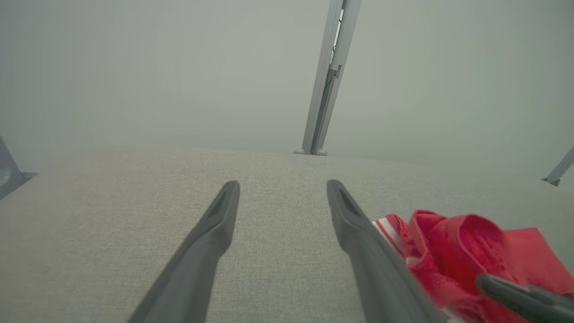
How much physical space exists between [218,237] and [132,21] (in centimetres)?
69.7

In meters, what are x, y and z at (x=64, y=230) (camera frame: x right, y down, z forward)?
(-0.230, 0.065, 0.213)

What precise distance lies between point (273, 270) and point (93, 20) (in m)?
0.732

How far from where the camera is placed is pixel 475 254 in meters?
0.135

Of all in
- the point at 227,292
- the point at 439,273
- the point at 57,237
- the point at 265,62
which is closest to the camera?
the point at 439,273

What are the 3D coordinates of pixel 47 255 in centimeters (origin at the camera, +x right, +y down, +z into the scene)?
(-22.2, 8.1, 18.8)

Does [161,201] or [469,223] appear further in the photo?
[161,201]

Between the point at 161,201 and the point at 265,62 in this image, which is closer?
the point at 161,201

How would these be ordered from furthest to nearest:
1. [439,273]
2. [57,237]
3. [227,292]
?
[57,237] → [227,292] → [439,273]

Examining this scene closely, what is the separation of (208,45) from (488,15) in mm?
744

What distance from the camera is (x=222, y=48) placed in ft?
1.876

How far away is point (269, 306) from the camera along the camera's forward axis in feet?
0.577

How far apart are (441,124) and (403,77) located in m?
0.225

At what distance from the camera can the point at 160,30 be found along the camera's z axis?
21.31 inches

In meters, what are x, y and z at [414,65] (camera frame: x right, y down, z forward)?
(0.363, -0.293, 0.619)

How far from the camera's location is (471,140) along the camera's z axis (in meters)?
0.750

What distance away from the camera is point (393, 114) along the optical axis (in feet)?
2.290

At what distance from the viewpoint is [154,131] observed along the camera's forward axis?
685mm

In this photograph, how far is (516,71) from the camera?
625mm

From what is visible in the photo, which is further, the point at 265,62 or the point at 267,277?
the point at 265,62

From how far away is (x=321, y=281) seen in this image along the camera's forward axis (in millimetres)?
199

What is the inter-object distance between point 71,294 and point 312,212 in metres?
0.237

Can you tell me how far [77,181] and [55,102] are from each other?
0.568 metres
